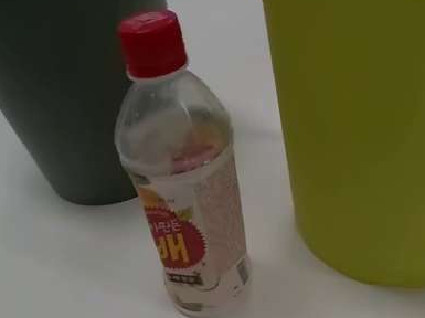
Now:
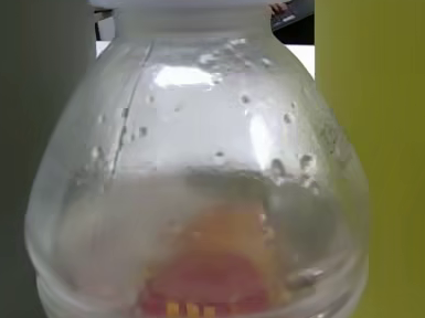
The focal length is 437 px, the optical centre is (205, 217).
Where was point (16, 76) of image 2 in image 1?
[120, 51]
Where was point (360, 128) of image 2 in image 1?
[278, 88]
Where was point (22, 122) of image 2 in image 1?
[124, 74]
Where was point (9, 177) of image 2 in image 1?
[118, 104]
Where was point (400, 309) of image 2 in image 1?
[305, 184]
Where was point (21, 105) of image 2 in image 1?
[123, 66]
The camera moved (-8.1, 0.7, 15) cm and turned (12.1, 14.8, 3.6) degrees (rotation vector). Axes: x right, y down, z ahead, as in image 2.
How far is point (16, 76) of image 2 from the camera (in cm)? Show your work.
In image 1: (120, 51)
Lens distortion: small
With the camera's turn undone = (120, 51) rotated by (-12.1, -14.8, -3.6) degrees = (-6, 150)
Disparity in y = 150 - 76 = 74 px
Pixels from centre = 150 - 217 = -67 px
Depth = (focal length · move down - pixels from centre · move ahead) / disparity = (437 · 0.7 - (-67) · 15) / 74 = (305.9 - (-1005)) / 74 = 1310.9 / 74 = 17.7 cm
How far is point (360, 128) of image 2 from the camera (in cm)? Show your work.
In image 1: (278, 88)
Lens distortion: small
With the camera's turn undone = (278, 88) rotated by (-12.1, -14.8, -3.6) degrees = (158, 184)
Disparity in x = 158 - 360 = -202 px
Pixels from centre = 158 - 205 = -47 px
Depth = (focal length · move right - pixels from centre · move ahead) / disparity = (437 · (-8.1) - (-47) · 15) / (-202) = (-3539.7 - (-705)) / (-202) = -2834.7 / (-202) = 14.0 cm
